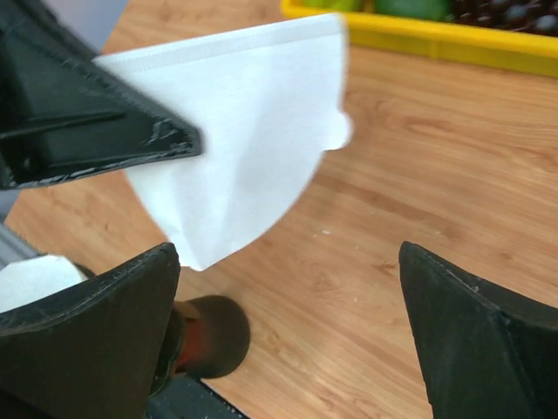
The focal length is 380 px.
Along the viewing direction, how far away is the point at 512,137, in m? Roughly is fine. 0.36 metres
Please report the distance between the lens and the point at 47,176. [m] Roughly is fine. 0.16 metres
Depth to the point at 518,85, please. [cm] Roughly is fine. 37 centimetres
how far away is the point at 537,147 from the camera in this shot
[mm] 353 millimetres
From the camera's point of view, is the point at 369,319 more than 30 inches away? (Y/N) N
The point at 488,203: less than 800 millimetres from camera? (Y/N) Y
